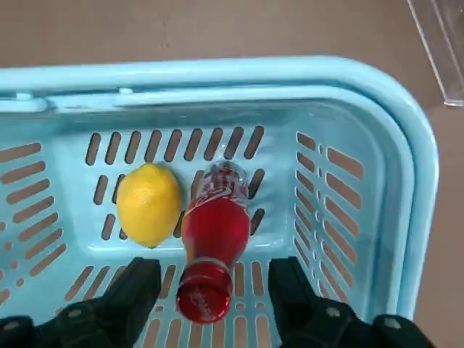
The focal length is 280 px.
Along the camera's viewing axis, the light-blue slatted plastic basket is 11.3 cm out.
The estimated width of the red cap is 2.6 cm.
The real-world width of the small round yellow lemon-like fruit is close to 6.4 cm.
